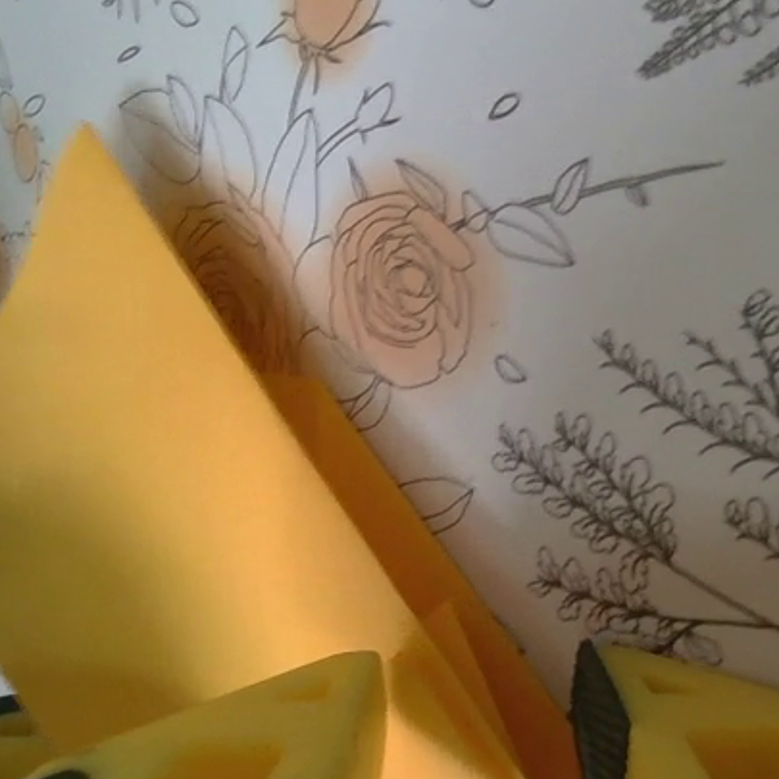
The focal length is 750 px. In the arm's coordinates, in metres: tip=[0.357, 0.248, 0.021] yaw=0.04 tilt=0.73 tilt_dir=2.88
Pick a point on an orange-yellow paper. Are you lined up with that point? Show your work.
Orange-yellow paper: pixel (133, 529)
Spot straight below the gripper: (527, 652)
Error right in the picture ~ -0.088 m
Error up in the picture ~ -0.002 m
Picture right, in the arm's axes = (cos(yaw), sin(yaw)) = (cos(0.04), sin(0.04)) = (0.999, 0.040)
Picture up, in the arm's axes = (-sin(yaw), cos(yaw)) = (-0.040, 0.999)
Move = error right * picture right + error up * picture up = -0.088 * (0.999, 0.040) + (-0.002) * (-0.040, 0.999) = (-0.088, -0.006) m
Goal = tip + move = (0.357, 0.248) + (-0.088, -0.006) = (0.269, 0.242) m
Distance to move = sqrt((-0.088)**2 + (-0.006)**2) = 0.088 m
Lined up (within 0.02 m)? 0.088 >= 0.02, so no
